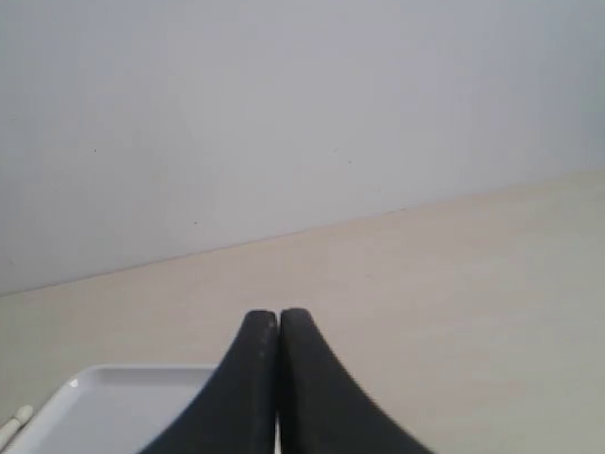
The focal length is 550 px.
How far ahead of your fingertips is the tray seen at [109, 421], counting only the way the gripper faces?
about 255 millimeters

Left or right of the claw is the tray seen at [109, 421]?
left

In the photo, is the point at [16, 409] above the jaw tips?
no

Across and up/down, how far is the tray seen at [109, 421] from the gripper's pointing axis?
left by 130 millimeters / down by 249 millimeters

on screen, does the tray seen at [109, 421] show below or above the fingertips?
below

